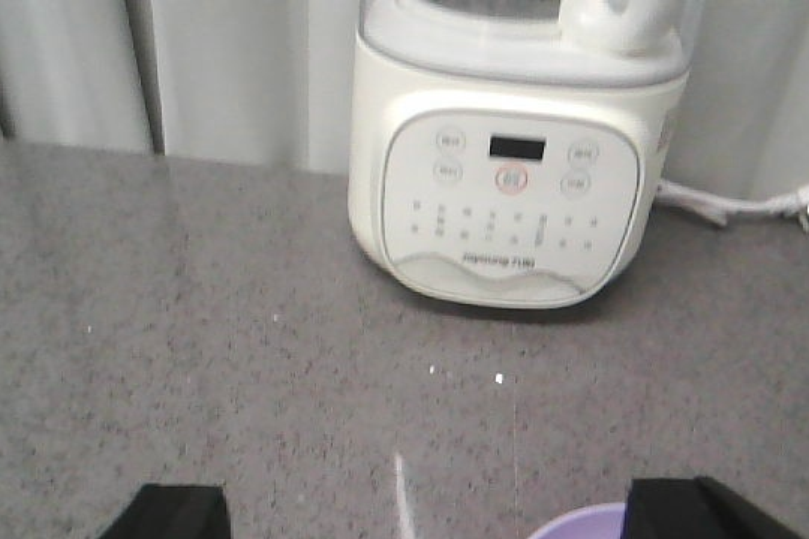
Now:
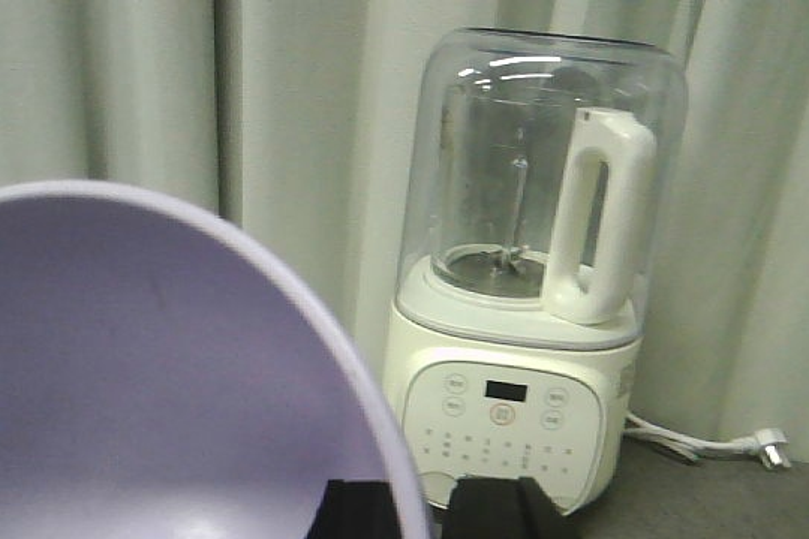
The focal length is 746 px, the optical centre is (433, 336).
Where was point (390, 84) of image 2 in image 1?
out of view
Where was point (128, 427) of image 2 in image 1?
out of view
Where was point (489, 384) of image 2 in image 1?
[494, 139]
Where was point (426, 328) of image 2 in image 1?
[407, 67]
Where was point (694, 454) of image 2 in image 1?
[724, 218]
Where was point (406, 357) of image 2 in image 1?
[382, 107]
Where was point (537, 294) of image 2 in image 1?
[553, 15]
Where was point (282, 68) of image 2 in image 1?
out of view
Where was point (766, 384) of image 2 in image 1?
out of view
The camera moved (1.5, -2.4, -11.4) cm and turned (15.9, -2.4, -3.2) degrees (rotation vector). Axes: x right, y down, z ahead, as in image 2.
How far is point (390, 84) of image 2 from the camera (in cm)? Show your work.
In image 1: out of view, so can't triangulate
Estimated depth ~ 65.8 cm
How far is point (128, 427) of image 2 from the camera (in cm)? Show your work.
In image 1: out of view, so can't triangulate
Estimated depth ~ 15.9 cm
